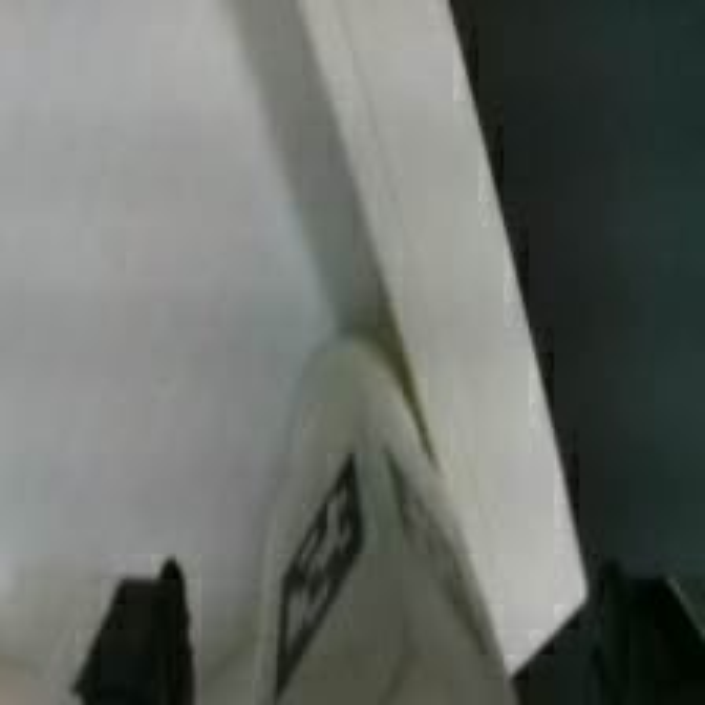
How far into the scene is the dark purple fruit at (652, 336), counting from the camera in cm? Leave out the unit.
No dark purple fruit visible
